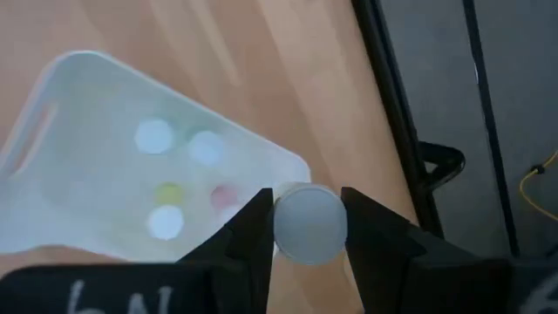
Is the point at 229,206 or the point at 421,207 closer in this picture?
the point at 229,206

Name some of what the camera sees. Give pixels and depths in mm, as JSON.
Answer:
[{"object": "smooth white bin", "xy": [78, 131], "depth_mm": 240}, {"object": "round pale-capped bottle", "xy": [307, 223], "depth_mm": 91}]

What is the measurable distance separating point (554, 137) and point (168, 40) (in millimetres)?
1707

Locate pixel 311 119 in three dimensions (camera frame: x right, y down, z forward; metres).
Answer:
(0.038, -0.043, 0.316)

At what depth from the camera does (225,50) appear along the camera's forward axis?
27.0cm

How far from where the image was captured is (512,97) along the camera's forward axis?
3.700 ft

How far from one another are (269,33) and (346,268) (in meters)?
0.304

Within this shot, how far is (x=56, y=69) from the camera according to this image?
0.746ft

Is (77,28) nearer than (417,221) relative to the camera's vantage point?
Yes

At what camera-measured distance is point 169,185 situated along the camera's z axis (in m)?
0.274

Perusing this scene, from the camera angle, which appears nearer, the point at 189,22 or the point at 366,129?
the point at 189,22

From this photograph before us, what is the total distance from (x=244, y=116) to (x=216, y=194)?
0.278ft

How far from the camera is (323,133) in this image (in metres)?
0.325

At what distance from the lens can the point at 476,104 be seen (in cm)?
105.4

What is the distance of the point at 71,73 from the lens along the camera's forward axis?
0.231m

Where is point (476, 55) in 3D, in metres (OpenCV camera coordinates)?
(0.726, -0.372, 1.021)

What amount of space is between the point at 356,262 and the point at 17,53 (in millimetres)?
284

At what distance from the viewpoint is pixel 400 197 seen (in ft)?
1.270
